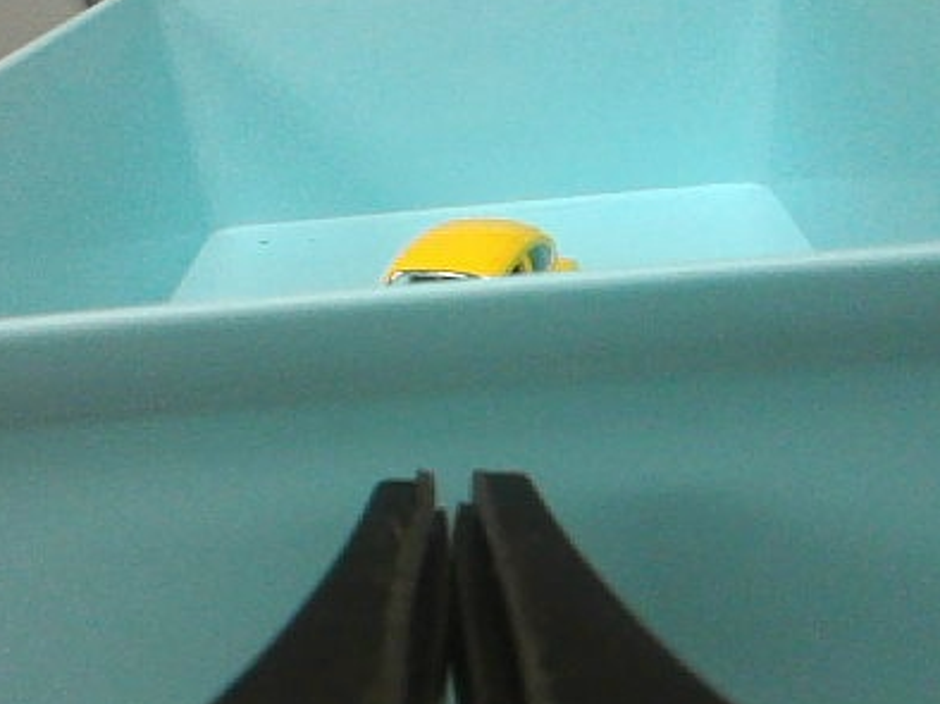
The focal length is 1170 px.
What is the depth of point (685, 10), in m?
0.420
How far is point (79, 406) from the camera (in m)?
0.143
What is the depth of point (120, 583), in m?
0.156
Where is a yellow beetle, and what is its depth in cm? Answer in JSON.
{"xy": [466, 249], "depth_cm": 30.8}
